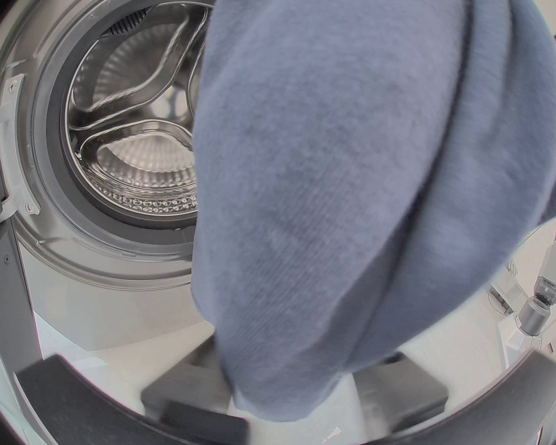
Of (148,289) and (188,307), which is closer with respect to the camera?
(148,289)

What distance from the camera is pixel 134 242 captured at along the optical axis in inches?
7.14

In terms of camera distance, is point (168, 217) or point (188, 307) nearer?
point (168, 217)

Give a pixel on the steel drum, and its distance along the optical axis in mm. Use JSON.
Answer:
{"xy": [137, 141], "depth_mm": 316}

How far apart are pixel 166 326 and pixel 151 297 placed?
0.473ft

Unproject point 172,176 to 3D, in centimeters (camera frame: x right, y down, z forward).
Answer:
(-28.2, -12.0, 41.5)

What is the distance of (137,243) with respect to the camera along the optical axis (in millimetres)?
184

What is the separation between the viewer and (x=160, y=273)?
0.227 metres

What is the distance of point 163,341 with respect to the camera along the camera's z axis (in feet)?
1.118

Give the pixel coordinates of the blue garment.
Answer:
(371, 182)

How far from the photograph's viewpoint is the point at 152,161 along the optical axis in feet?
1.194

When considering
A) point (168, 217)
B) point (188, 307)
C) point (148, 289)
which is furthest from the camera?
point (188, 307)

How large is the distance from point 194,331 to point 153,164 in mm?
438

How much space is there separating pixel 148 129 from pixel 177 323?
448 mm

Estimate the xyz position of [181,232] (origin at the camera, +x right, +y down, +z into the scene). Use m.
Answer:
(-0.150, 0.016, 0.253)

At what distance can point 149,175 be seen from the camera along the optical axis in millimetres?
372

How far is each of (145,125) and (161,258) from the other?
1.027 ft

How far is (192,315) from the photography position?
35.7 centimetres

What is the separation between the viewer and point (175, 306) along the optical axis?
0.964 ft
